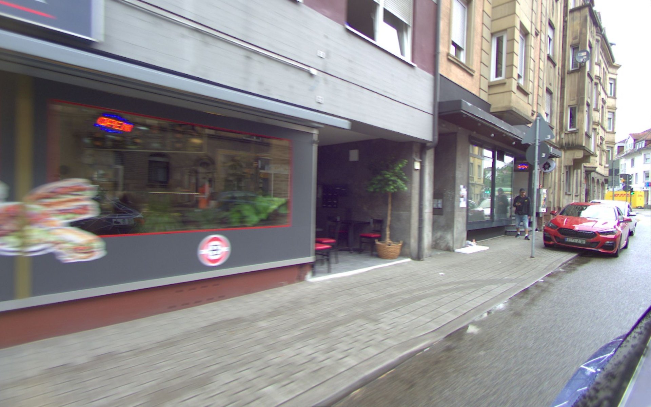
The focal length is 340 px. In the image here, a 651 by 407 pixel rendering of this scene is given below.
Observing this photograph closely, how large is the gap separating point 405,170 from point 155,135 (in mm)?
5560

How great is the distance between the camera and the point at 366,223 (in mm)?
8803

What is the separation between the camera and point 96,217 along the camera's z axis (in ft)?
11.5

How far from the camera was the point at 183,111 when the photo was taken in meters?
4.01

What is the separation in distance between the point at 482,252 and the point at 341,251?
3830 mm

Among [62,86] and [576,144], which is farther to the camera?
[576,144]

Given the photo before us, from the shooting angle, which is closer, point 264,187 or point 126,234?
point 126,234

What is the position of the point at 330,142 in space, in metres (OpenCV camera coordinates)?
(0.25, -1.58, 9.60)

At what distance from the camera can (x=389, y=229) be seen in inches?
324

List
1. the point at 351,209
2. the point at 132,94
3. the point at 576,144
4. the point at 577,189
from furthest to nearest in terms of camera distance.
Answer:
1. the point at 577,189
2. the point at 576,144
3. the point at 351,209
4. the point at 132,94

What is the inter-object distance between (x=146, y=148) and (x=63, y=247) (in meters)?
4.27

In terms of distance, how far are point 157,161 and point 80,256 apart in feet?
24.1

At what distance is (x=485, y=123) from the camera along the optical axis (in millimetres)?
9047

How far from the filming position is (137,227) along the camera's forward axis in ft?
13.0

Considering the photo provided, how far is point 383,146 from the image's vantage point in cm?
839

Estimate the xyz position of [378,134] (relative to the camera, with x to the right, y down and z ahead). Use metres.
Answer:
(1.23, -1.35, 7.26)

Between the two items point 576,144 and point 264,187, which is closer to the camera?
point 264,187

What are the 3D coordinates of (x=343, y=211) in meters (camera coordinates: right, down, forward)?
(0.61, 0.33, 9.40)

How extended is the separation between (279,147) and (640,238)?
15.7 m

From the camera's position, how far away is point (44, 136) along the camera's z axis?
314cm

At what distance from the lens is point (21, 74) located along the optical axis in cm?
303

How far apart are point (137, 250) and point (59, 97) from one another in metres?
1.63

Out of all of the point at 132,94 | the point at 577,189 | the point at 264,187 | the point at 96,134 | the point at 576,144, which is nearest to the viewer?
the point at 132,94
